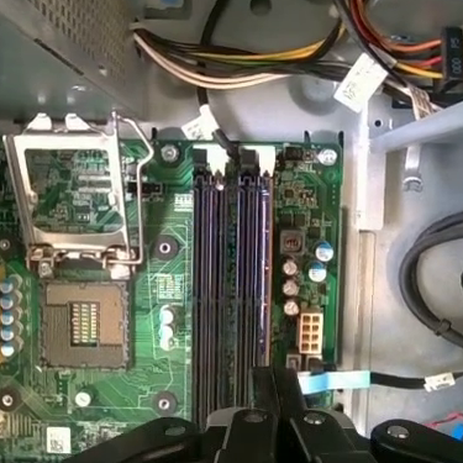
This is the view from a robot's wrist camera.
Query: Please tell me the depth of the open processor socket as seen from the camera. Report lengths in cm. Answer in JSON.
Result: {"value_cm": 22.8}
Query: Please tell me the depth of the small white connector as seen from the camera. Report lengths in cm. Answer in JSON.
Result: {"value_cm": 21.8}
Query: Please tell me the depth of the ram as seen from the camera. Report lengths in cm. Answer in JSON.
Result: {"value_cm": 21.2}
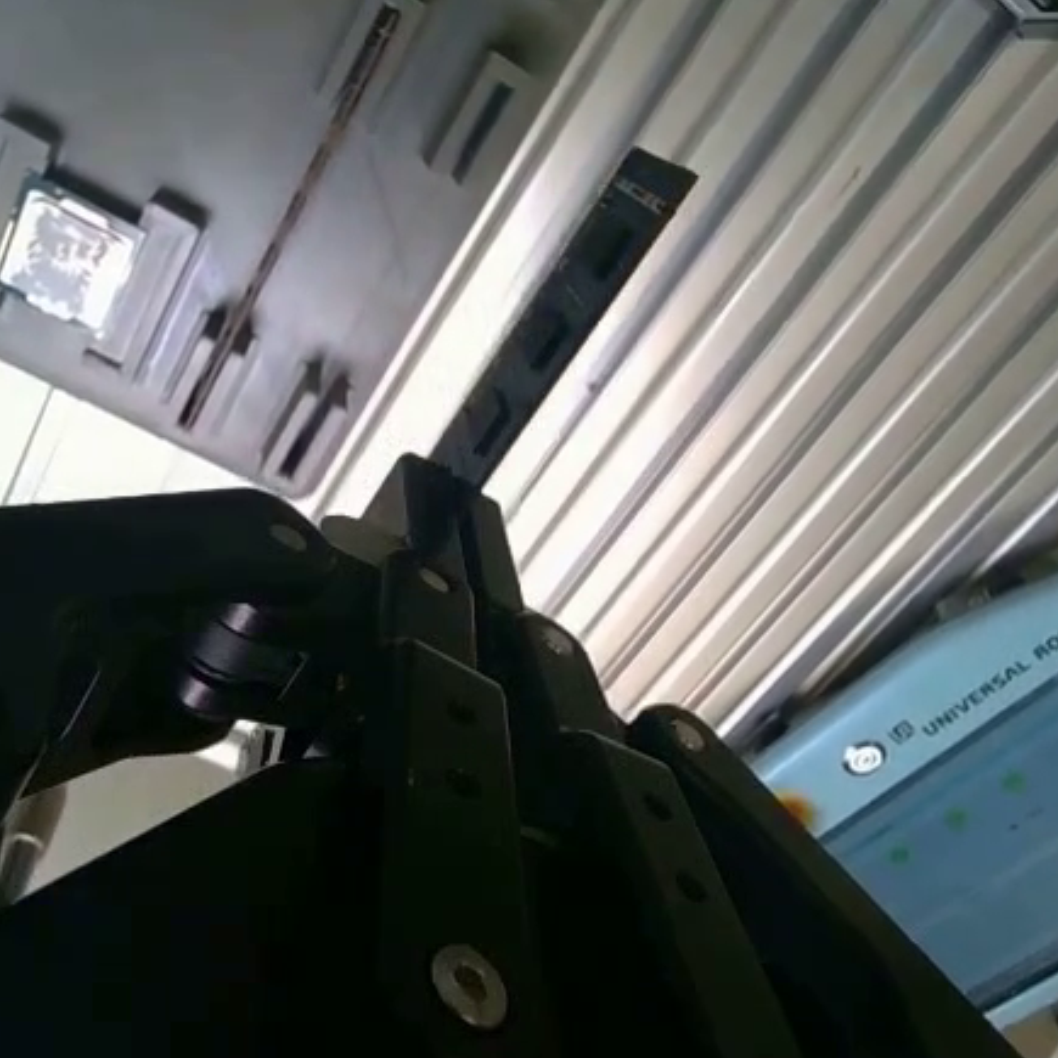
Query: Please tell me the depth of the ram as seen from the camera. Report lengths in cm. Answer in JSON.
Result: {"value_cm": 14.4}
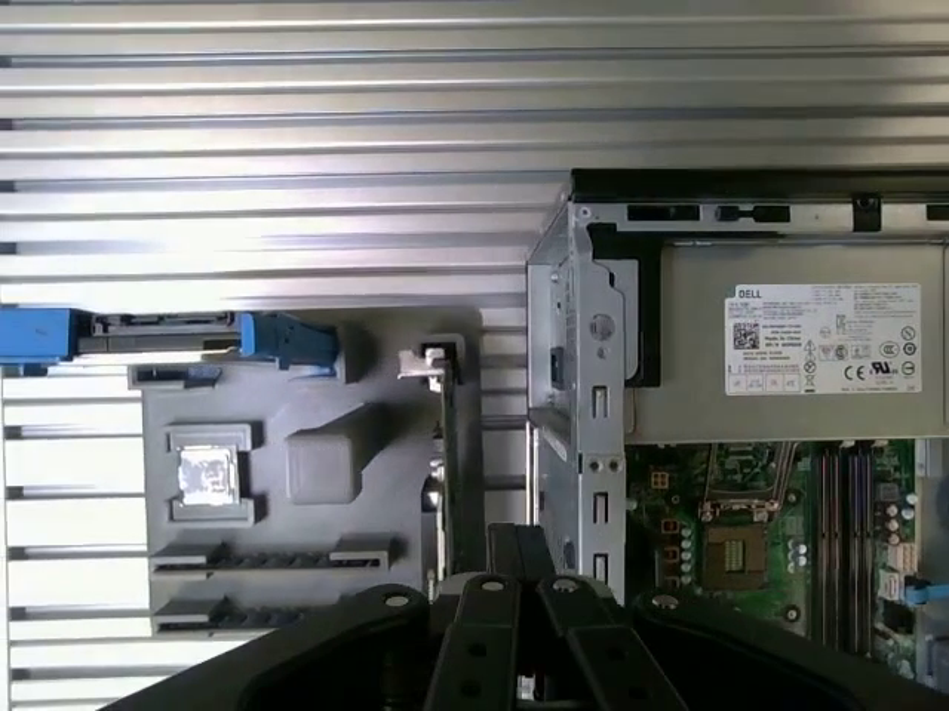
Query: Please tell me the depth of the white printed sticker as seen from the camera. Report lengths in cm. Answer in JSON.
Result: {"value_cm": 22.5}
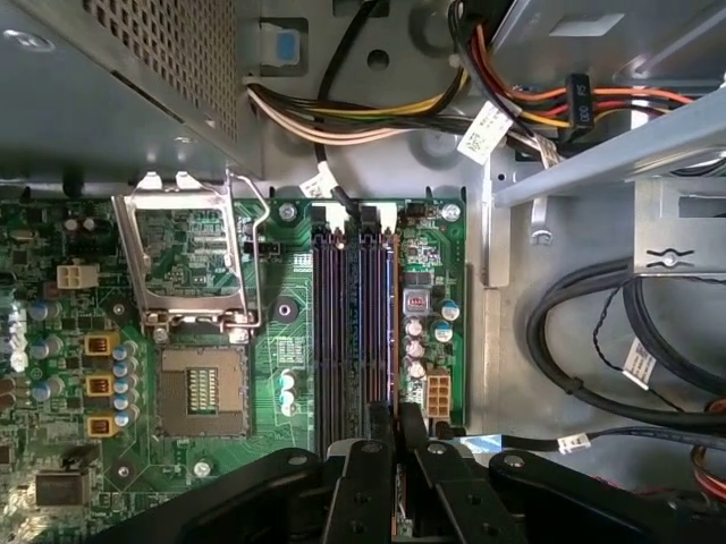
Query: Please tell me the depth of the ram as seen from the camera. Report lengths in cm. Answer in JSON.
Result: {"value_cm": 19.0}
